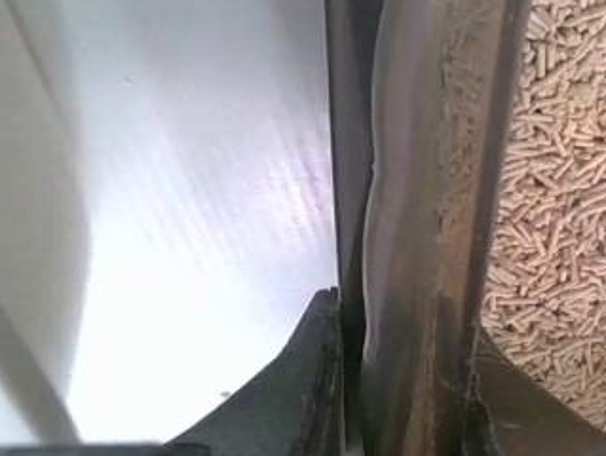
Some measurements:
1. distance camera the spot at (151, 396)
Somewhere near 23.3 centimetres.
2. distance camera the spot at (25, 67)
Somewhere near 16.8 centimetres.
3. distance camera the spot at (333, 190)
Somewhere near 18.0 centimetres.
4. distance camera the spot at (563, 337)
Somewhere near 18.3 centimetres.
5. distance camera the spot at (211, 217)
Somewhere near 19.3 centimetres.
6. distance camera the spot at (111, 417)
Somewhere near 24.0 centimetres.
